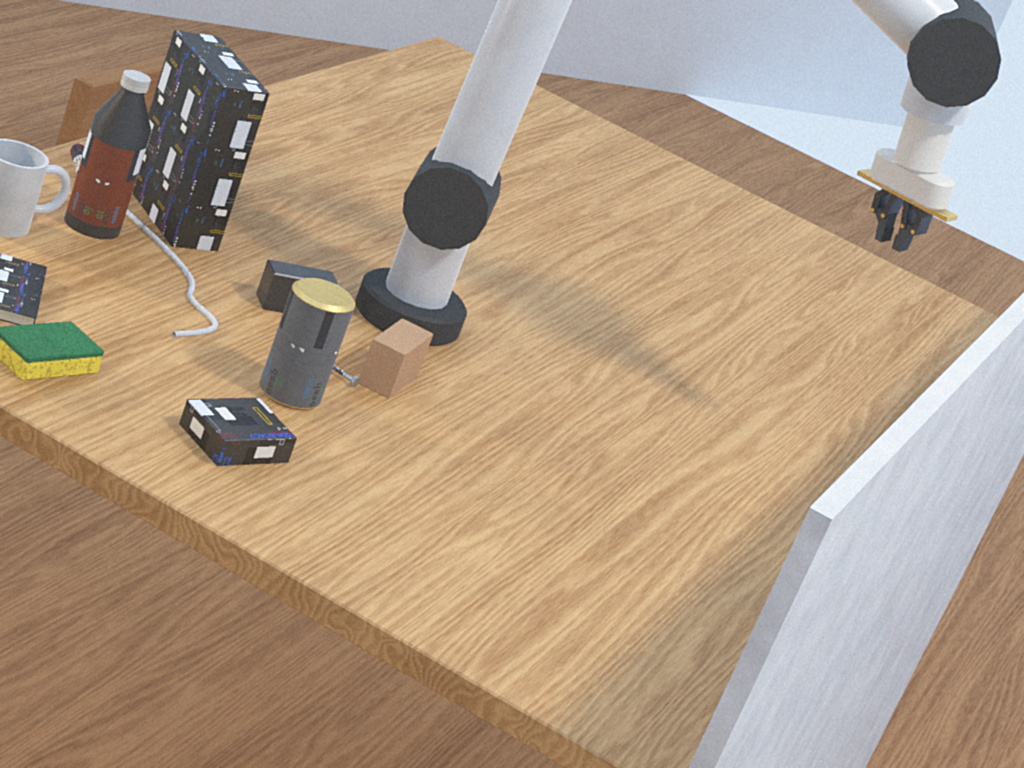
**Question:** What depth would a depth sensor at the camera report for the sponge at (48, 350)? Give it in centimetres. Roughly is fine. Say it as you would aloud.
**Answer:** Two hundred twenty-eight centimetres.

**Question:** What's the camera depth reading for the can at (306, 343)? Give it in centimetres. Roughly is fine. Say it as you would aloud.
**Answer:** Two hundred thirty-seven centimetres.

**Question:** What's the camera's distance to the box at (237, 431)? Give it in centimetres. Roughly is fine. Say it as you would aloud.
**Answer:** Two hundred twenty-six centimetres.

**Question:** Compute the depth of the spot at pixel (114, 205) in camera coordinates. Give it in centimetres. Roughly is fine. Say it as you would aloud.
**Answer:** Two hundred fifty-nine centimetres.

**Question:** What distance is there between the spot at pixel (1012, 393) and the sponge at (48, 350)? Give it in centimetres. Roughly is fine. Say it as you would aloud.
**Answer:** One hundred seventeen centimetres.

**Question:** Distance of the spot at pixel (634, 525) from the lens? Give it in centimetres. Roughly is fine. Say it as you would aloud.
**Answer:** Two hundred forty-four centimetres.

